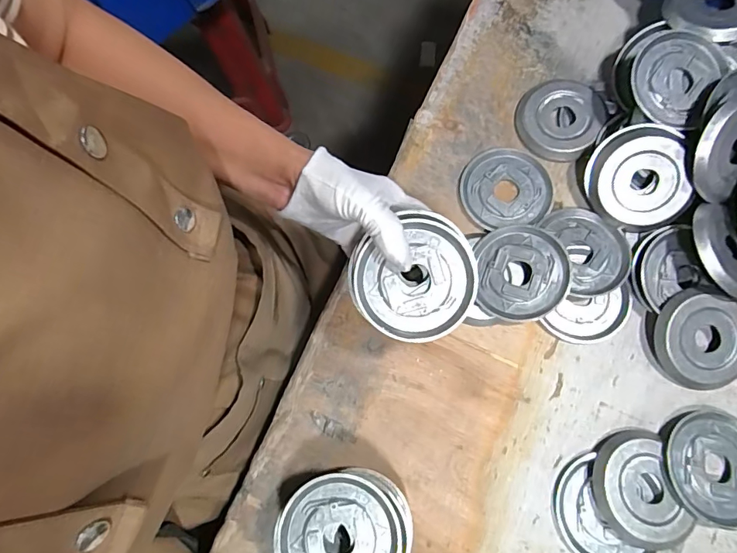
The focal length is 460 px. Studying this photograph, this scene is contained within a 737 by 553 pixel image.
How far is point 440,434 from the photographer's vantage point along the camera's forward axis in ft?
1.284

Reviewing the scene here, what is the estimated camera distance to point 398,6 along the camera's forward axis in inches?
51.13

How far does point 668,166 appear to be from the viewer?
0.392m

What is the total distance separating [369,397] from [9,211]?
0.962 feet

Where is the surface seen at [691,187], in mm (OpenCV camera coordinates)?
(276, -76, 392)

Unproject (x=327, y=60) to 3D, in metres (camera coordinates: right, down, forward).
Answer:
(-0.123, -0.644, 1.380)

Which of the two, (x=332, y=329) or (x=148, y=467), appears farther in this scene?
(x=332, y=329)

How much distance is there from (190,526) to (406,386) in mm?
229

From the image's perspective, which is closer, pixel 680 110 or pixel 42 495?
pixel 42 495

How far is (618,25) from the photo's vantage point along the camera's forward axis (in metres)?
0.476

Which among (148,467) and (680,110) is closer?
(148,467)

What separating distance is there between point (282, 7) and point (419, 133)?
1191 mm

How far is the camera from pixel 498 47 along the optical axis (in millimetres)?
479

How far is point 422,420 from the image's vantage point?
395 mm

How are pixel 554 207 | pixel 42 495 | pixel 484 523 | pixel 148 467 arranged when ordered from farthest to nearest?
pixel 554 207
pixel 484 523
pixel 148 467
pixel 42 495

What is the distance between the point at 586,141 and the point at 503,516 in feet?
1.117

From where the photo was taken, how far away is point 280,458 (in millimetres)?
395

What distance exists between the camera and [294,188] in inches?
13.26

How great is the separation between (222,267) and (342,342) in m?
0.156

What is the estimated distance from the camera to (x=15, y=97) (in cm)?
18.3

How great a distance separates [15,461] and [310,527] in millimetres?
208

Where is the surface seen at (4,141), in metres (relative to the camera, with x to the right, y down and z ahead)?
(-0.142, -0.053, 0.182)

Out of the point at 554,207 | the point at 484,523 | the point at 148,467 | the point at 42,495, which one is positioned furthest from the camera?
the point at 554,207
